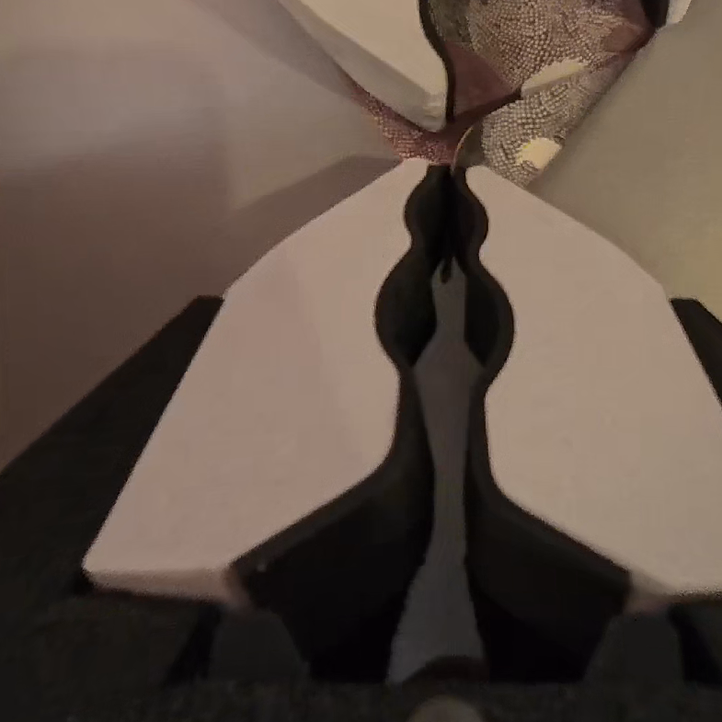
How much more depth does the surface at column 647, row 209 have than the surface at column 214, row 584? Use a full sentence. Behind the surface at column 214, row 584, at a greater camera distance, sits the surface at column 647, row 209, by 80 mm.
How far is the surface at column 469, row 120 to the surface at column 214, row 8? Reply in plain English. Straight-line distance, the surface at column 469, row 120 to the surface at column 214, row 8: 60 mm.
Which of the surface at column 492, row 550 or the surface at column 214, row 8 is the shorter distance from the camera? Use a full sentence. In the depth comparison of the surface at column 492, row 550 and the surface at column 214, row 8, the closer one is the surface at column 492, row 550.
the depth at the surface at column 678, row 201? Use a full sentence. The distance between the lens and the surface at column 678, row 201 is 148 mm.
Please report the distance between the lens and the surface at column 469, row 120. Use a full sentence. In camera coordinates, the surface at column 469, row 120 has a depth of 150 mm.
